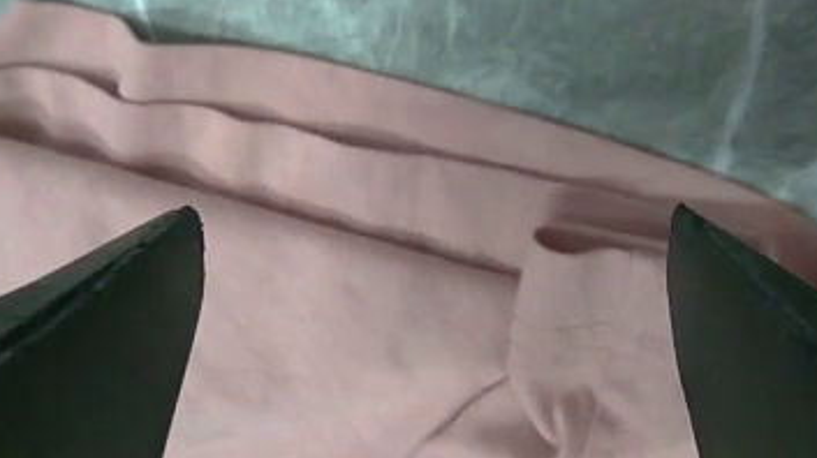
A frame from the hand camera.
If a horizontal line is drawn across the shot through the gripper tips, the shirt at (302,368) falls below it.
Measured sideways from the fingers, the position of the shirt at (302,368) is 3.4 centimetres left.
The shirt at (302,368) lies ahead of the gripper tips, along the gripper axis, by 1.5 centimetres.
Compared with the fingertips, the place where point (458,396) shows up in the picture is lower.
